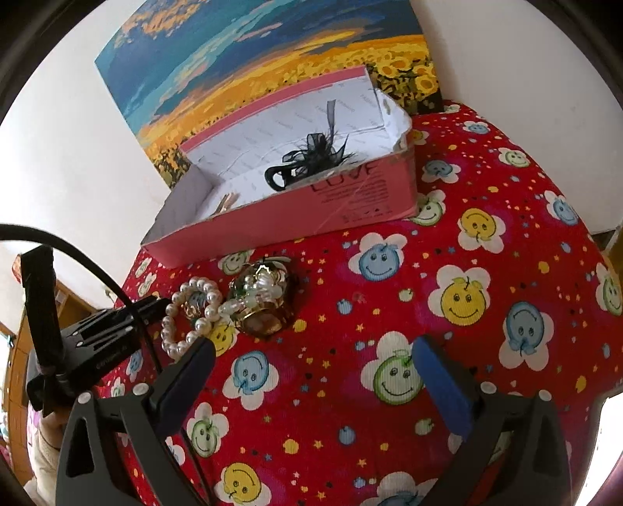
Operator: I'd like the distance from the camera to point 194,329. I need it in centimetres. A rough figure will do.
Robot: approx. 18 cm
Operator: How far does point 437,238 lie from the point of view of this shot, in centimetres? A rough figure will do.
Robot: approx. 14 cm
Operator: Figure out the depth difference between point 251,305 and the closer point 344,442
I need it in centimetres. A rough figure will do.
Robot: approx. 4 cm
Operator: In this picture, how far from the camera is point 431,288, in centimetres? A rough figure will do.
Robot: approx. 12 cm
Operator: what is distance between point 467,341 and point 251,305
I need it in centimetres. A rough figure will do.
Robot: approx. 12 cm
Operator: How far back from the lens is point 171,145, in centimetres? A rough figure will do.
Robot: approx. 32 cm
